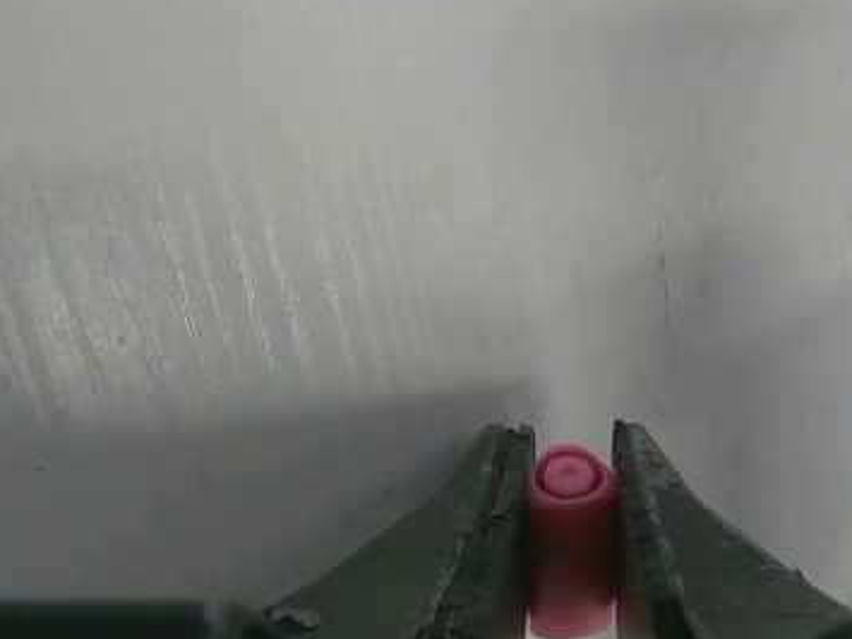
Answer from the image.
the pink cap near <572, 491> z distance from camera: 12.4 cm
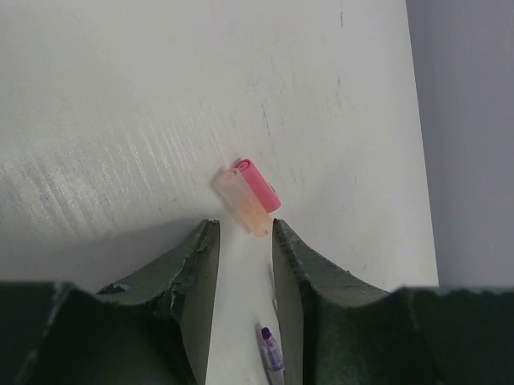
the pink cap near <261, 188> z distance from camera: 16.1 cm
